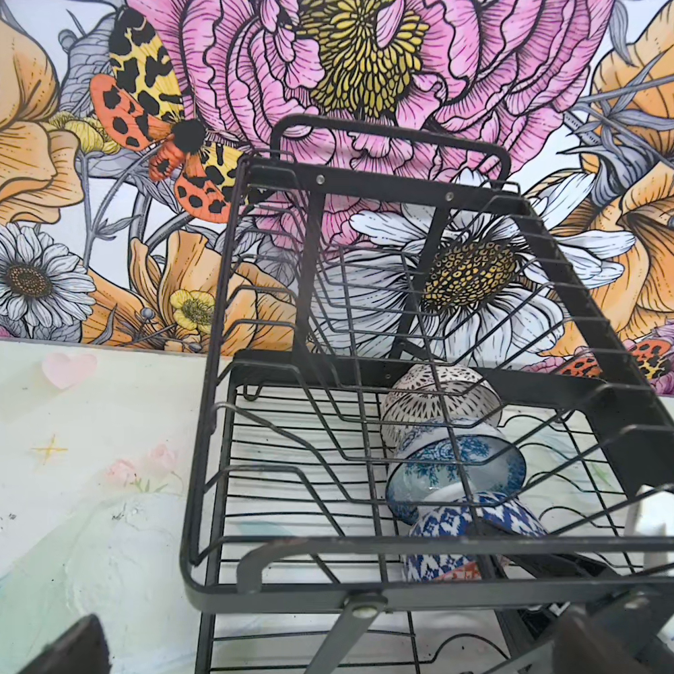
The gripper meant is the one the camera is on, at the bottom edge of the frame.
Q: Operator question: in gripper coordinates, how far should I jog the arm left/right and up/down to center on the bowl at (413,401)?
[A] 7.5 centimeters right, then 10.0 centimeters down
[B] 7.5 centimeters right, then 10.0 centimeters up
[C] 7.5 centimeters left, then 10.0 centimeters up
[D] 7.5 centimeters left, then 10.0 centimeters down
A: A
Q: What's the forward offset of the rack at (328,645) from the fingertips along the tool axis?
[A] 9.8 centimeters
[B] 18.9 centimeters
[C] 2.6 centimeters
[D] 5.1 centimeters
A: D
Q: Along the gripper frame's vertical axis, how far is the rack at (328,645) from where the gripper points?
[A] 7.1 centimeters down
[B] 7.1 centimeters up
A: A
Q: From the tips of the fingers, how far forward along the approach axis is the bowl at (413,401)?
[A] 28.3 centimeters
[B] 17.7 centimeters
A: A
